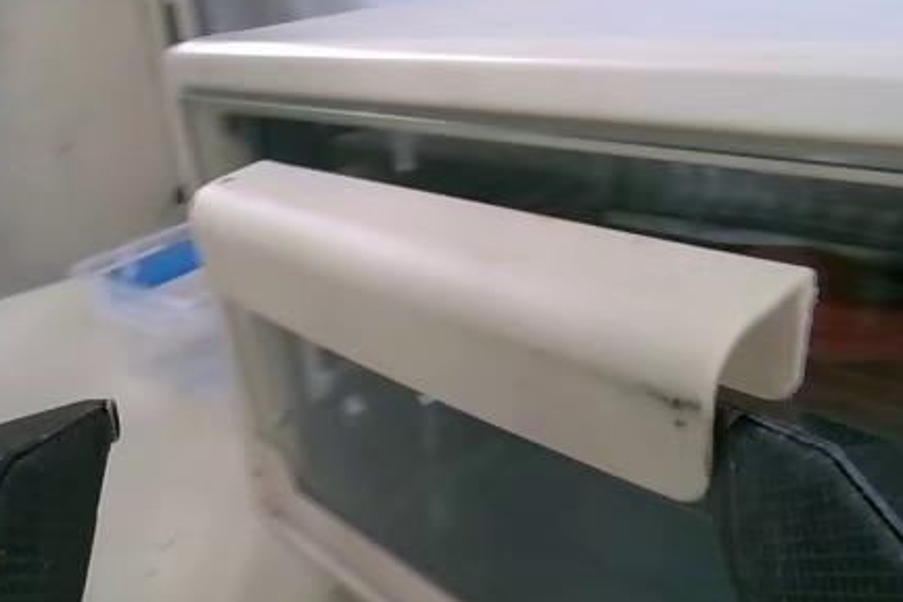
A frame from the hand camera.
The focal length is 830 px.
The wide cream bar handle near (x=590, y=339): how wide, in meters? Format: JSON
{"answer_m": 0.035}
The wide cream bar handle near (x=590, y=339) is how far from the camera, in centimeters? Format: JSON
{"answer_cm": 10.1}
